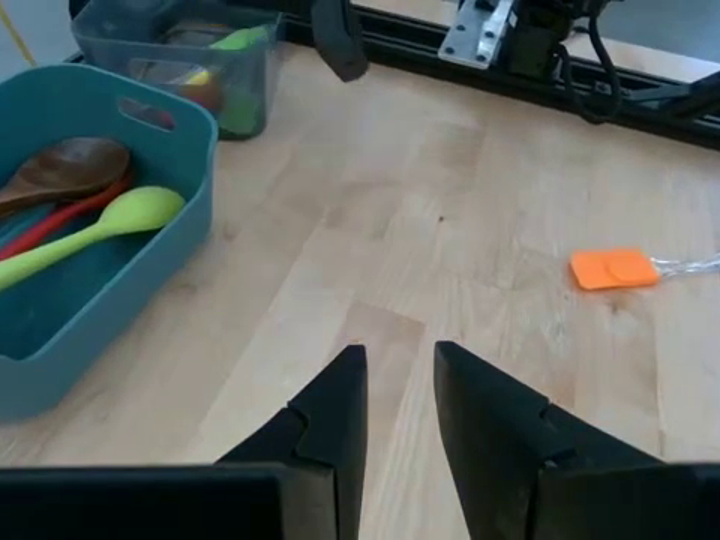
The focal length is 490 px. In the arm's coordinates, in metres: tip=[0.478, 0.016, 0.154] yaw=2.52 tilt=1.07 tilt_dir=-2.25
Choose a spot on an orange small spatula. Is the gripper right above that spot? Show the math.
Orange small spatula: at (611, 269)
Spot straight below the gripper: (338, 534)
Gap right in the picture ≈ 0.184 m
Gap up in the picture ≈ 0.164 m
Picture right, in the arm's axes = (cos(yaw), sin(yaw)) = (cos(2.52), sin(2.52)) = (-0.813, 0.582)
Picture up, in the arm's axes = (-sin(yaw), cos(yaw)) = (-0.582, -0.813)
Move = gap right × picture right + gap up × picture up = 0.184 × (-0.813, 0.582) + 0.164 × (-0.582, -0.813) = (-0.245, -0.026) m
Target = tip + move = (0.478, 0.016) + (-0.245, -0.026) = (0.233, -0.010) m
Length of the move = √((-0.245)² + (-0.026)²) = 0.246 m
Lined up (within 0.02 m)? 0.246 ≥ 0.02, so no
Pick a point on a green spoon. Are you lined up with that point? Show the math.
Green spoon: at (144, 209)
Spot straight below the gripper: (338, 534)
Gap right in the picture ≈ -0.127 m
Gap up in the picture ≈ 0.172 m
Picture right, in the arm's axes = (cos(yaw), sin(yaw)) = (cos(2.52), sin(2.52)) = (-0.813, 0.582)
Picture up, in the arm's axes = (-sin(yaw), cos(yaw)) = (-0.582, -0.813)
Move = gap right × picture right + gap up × picture up = -0.127 × (-0.813, 0.582) + 0.172 × (-0.582, -0.813) = (0.003, -0.214) m
Target = tip + move = (0.478, 0.016) + (0.003, -0.214) = (0.481, -0.198) m
Length of the move = √(0.003² + (-0.214)²) = 0.214 m
Lined up (within 0.02 m)? 0.214 ≥ 0.02, so no
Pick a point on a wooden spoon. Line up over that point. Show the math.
Wooden spoon: at (78, 165)
Spot straight below the gripper: (338, 534)
Gap right in the picture ≈ -0.175 m
Gap up in the picture ≈ 0.202 m
Picture right, in the arm's axes = (cos(yaw), sin(yaw)) = (cos(2.52), sin(2.52)) = (-0.813, 0.582)
Picture up, in the arm's axes = (-sin(yaw), cos(yaw)) = (-0.582, -0.813)
Move = gap right × picture right + gap up × picture up = -0.175 × (-0.813, 0.582) + 0.202 × (-0.582, -0.813) = (0.025, -0.266) m
Target = tip + move = (0.478, 0.016) + (0.025, -0.266) = (0.503, -0.250) m
Length of the move = √(0.025² + (-0.266)²) = 0.267 m
Lined up already (within 0.02 m)? 0.267 ≥ 0.02, so no
